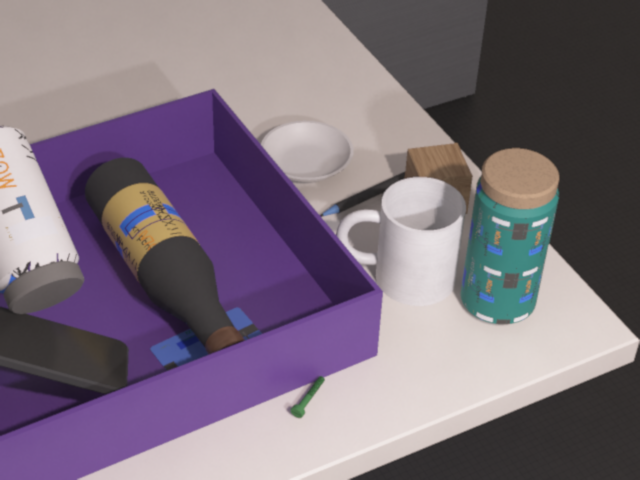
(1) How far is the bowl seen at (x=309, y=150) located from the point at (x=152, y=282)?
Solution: It comes to 26.3 cm.
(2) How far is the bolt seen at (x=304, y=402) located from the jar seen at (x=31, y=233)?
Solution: It comes to 24.8 cm.
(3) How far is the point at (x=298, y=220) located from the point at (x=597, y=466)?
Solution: It comes to 104.0 cm.
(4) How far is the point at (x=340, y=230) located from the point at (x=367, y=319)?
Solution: It comes to 9.9 cm.
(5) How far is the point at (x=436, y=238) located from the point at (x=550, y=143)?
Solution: It comes to 155.6 cm.
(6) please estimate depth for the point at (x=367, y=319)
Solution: 101.4 cm, roughly.
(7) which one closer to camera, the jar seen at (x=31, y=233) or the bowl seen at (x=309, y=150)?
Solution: It's the jar.
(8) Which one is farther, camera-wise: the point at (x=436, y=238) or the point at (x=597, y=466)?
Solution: It would be the point at (x=597, y=466).
